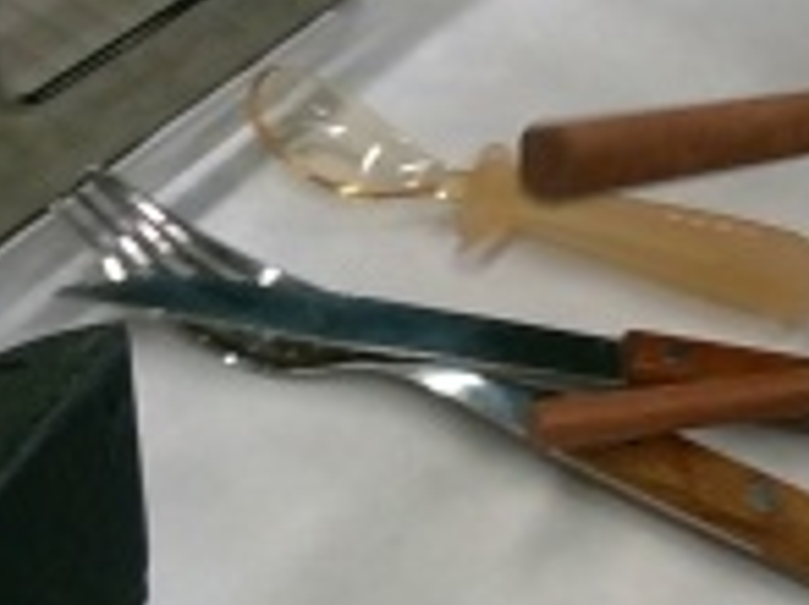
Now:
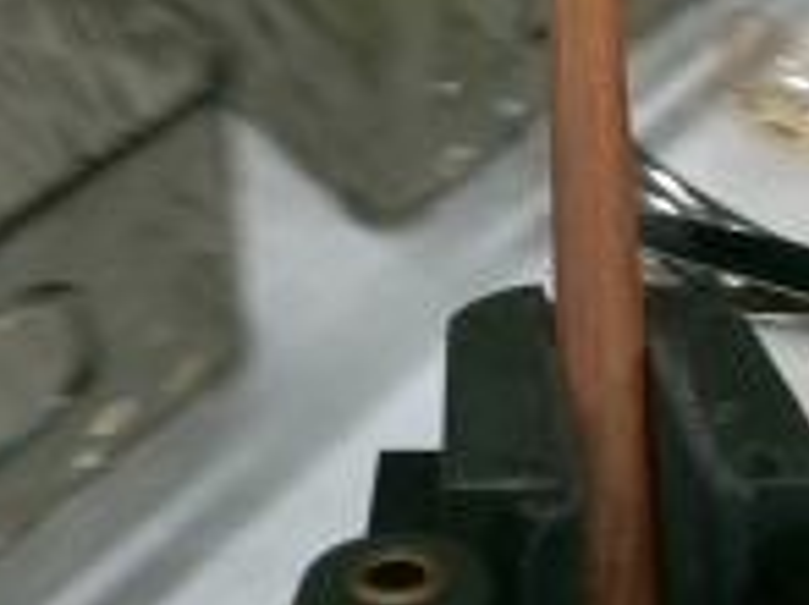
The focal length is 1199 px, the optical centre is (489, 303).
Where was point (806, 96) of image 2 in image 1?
[346, 145]
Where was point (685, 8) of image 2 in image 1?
[239, 72]
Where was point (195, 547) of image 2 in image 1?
out of view
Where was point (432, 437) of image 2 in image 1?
out of view
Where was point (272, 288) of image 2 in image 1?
out of view
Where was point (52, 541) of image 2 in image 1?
out of view
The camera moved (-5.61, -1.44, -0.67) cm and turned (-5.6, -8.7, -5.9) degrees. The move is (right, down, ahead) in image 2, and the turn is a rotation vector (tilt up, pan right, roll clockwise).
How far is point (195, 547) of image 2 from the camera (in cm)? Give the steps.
Same point in image 1: out of view, so can't triangulate
Depth ≈ 20.4 cm
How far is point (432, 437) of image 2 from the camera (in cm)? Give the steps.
Same point in image 1: out of view, so can't triangulate
Depth ≈ 22.0 cm
